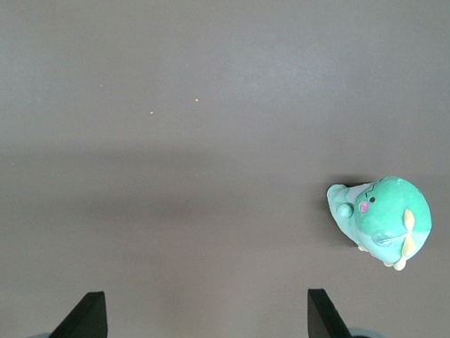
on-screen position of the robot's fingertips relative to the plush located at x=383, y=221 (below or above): below
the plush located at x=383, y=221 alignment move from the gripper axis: 22.5 centimeters to the right, 4.4 centimeters down
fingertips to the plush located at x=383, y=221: 37.9 centimeters
